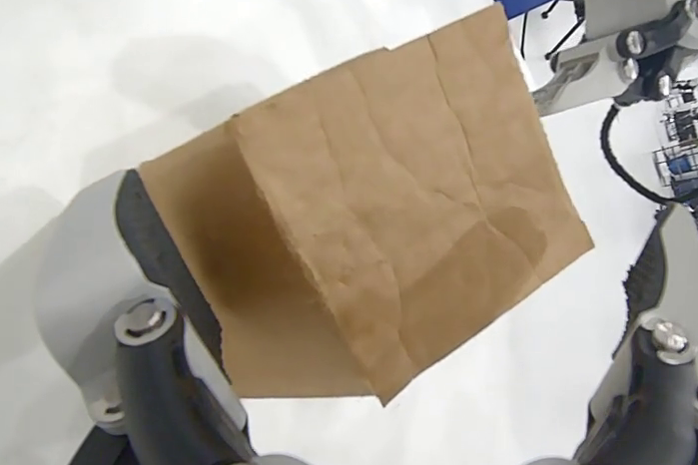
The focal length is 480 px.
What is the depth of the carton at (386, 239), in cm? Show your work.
Actual span ≈ 8.0 cm
Edge pixels: (313, 77), (440, 360)
Span in the image = √((440 - 313)² + (360 - 77)²) = 310 px
Depth = focal length × actual span / span in the image = 480 × 8.0 / 310 = 12.4 cm
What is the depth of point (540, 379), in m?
0.413
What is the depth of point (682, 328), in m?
0.083
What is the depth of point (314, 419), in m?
0.202
